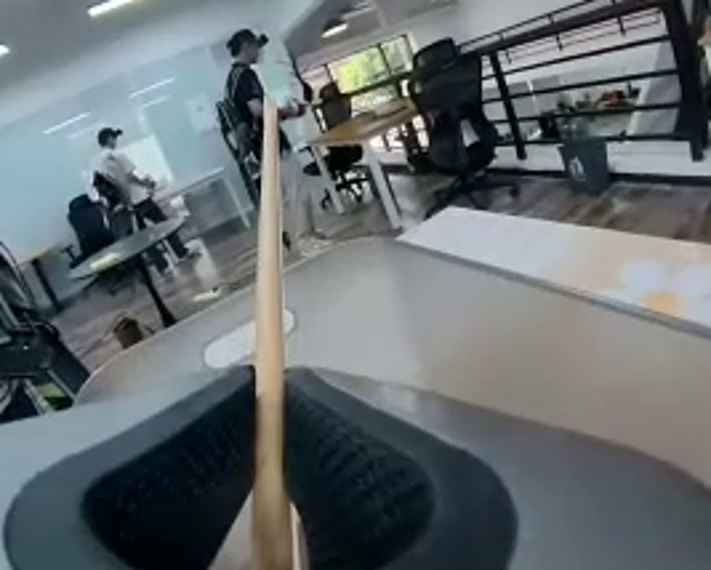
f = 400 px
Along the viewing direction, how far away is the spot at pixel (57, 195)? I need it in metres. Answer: about 4.45m
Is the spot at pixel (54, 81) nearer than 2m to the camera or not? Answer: no
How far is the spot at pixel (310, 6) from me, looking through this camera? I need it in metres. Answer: about 4.15m
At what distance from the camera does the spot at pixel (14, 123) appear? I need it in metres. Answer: about 3.88m
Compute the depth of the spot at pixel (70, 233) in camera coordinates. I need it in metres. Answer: about 4.64m
